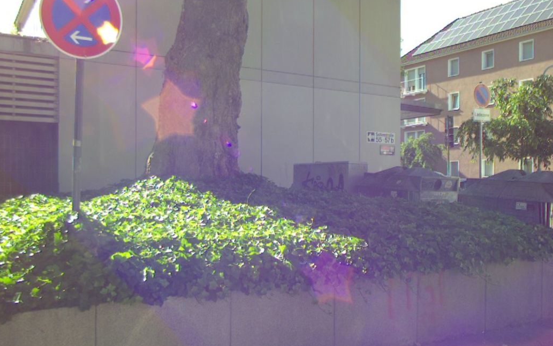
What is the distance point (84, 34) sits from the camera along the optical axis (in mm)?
4016

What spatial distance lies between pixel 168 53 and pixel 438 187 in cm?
529

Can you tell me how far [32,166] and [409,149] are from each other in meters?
37.5

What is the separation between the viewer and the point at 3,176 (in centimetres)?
1145

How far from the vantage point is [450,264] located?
5205 millimetres

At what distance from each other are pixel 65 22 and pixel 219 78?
3943 mm

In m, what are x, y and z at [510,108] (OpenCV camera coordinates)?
(8.82, -2.31, 20.08)

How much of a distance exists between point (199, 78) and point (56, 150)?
5016mm

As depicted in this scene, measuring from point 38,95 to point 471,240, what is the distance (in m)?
9.22

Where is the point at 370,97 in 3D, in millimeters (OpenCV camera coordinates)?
(2789, -2172, 15869)

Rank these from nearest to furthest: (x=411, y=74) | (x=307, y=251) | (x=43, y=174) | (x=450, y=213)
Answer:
(x=307, y=251) < (x=450, y=213) < (x=43, y=174) < (x=411, y=74)

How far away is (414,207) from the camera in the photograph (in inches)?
252

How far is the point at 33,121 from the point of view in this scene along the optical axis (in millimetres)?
11693

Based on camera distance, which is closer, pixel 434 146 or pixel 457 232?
pixel 457 232

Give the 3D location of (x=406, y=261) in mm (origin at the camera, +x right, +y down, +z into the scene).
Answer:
(1209, 793, 4924)

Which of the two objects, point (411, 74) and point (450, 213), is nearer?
point (450, 213)

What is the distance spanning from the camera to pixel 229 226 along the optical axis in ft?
15.7

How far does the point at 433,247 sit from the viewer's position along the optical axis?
5.17 meters

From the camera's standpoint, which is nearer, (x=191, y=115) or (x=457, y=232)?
(x=457, y=232)

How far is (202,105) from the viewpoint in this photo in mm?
7727

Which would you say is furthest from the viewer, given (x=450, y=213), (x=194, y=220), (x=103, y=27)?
(x=450, y=213)

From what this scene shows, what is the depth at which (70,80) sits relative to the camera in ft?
36.9

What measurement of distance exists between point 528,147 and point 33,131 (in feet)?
52.5
